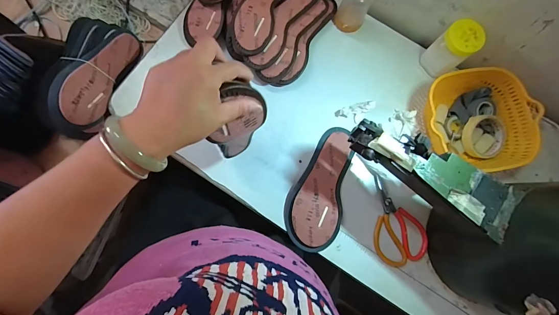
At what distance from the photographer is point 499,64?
0.63 m

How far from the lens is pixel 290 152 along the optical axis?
60.9 centimetres

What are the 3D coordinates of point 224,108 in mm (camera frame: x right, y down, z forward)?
(-60, -53, 312)

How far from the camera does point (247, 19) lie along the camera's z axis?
23.47 inches

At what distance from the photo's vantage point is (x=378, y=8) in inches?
26.56

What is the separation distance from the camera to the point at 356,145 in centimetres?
47.2

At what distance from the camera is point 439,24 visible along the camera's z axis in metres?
0.63

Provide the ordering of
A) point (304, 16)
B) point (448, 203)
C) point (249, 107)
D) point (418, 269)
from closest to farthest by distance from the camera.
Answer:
1. point (249, 107)
2. point (448, 203)
3. point (418, 269)
4. point (304, 16)

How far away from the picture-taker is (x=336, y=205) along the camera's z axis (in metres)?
0.57

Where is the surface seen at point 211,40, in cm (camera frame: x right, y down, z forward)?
(-7.5, -12.8, 31.4)

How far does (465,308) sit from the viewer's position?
0.57 metres

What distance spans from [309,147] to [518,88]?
0.44 m

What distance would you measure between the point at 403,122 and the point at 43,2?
901 millimetres

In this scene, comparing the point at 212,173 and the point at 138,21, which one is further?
the point at 138,21

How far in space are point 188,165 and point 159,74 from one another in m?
0.32

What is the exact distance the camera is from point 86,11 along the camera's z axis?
67.9 centimetres

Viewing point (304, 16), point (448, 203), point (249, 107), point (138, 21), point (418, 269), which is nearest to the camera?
point (249, 107)

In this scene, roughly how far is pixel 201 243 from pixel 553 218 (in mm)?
455

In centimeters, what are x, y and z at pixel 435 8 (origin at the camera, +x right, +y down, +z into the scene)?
(32.9, -31.3, 60.4)

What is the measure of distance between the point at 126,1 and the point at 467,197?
81.3 cm

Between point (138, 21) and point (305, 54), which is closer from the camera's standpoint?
point (305, 54)

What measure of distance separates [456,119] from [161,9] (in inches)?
28.40

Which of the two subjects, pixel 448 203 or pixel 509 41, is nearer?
pixel 448 203
